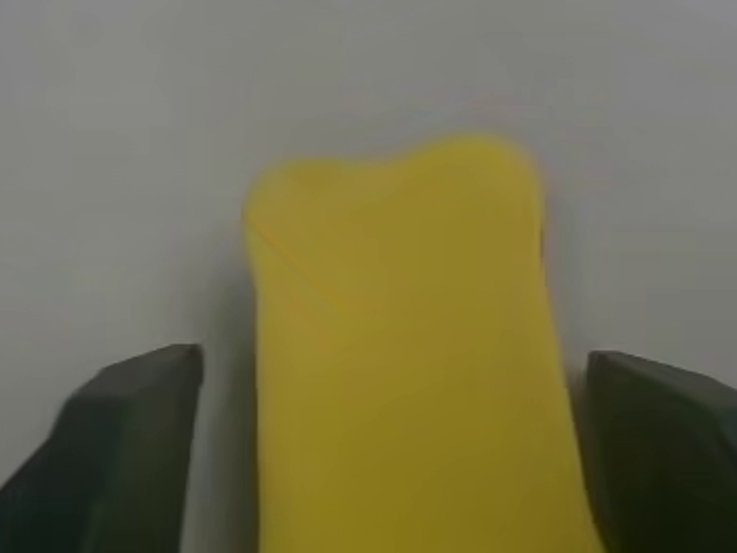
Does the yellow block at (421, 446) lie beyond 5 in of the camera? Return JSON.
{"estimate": false}
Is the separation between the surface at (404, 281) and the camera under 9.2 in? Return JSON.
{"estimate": true}
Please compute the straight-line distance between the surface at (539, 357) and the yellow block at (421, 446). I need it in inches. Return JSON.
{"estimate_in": 0.7}
